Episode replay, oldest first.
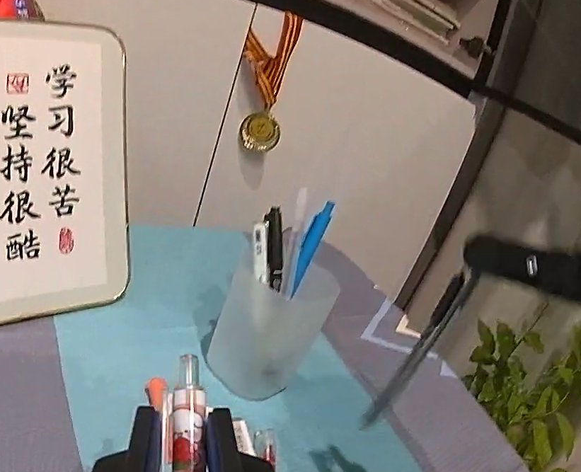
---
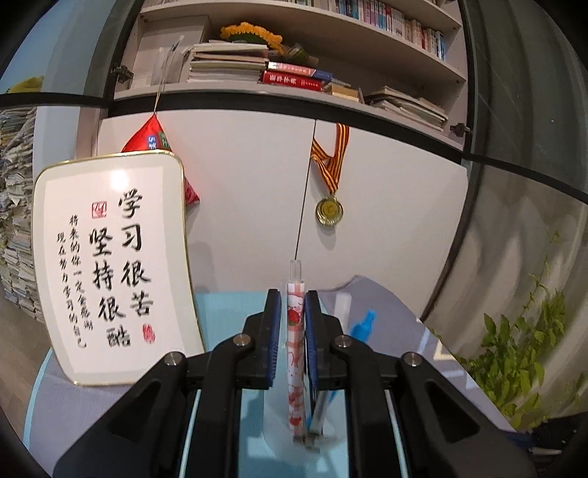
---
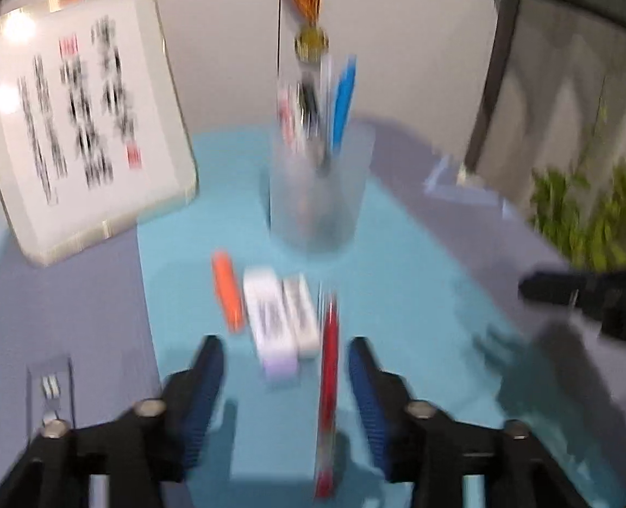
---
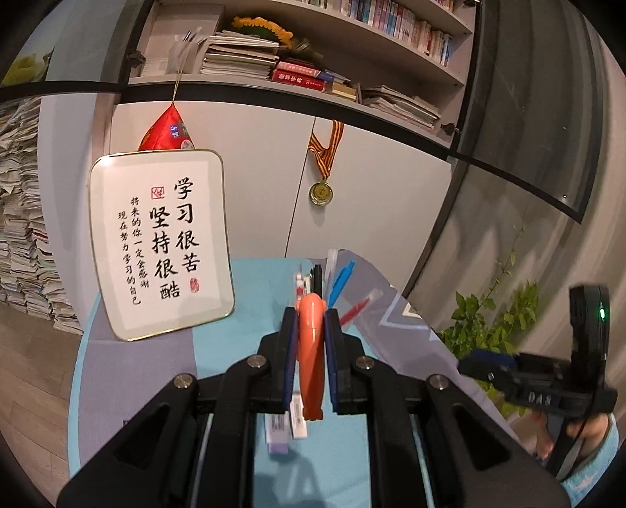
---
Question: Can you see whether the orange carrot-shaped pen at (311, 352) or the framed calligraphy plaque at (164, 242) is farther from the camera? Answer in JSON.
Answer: {"result": "framed calligraphy plaque"}

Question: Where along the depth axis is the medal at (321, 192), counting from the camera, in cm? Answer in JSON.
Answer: {"result_cm": 61.8}

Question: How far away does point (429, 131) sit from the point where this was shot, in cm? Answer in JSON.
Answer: {"result_cm": 72.3}

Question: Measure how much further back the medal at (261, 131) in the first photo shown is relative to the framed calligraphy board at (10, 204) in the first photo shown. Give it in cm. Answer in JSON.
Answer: {"result_cm": 40.6}

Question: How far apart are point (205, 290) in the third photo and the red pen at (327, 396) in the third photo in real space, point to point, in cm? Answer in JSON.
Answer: {"result_cm": 11.7}

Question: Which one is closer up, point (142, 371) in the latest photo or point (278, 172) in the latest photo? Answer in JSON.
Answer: {"result": "point (142, 371) in the latest photo"}

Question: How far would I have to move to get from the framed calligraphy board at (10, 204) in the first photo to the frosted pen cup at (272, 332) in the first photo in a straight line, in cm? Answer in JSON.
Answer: {"result_cm": 21.3}

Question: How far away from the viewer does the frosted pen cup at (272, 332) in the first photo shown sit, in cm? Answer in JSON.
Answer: {"result_cm": 28.6}

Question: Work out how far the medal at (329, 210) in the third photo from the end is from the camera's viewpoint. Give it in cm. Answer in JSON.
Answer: {"result_cm": 49.8}

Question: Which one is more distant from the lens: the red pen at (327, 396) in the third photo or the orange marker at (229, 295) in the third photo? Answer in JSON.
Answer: {"result": "orange marker"}

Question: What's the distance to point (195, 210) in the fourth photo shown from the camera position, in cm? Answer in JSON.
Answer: {"result_cm": 28.7}

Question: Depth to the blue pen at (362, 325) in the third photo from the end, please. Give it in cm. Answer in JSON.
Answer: {"result_cm": 13.7}

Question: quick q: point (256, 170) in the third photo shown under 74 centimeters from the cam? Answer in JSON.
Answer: {"result": true}

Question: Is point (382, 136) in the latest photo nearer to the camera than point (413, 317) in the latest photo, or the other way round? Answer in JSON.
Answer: {"result": "point (413, 317) in the latest photo"}

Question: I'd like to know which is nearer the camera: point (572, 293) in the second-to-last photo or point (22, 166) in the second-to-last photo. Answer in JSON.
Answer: {"result": "point (572, 293) in the second-to-last photo"}

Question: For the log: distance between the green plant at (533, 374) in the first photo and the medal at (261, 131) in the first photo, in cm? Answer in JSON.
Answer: {"result_cm": 67.9}

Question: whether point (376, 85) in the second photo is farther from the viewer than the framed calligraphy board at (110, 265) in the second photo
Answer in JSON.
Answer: {"result": true}

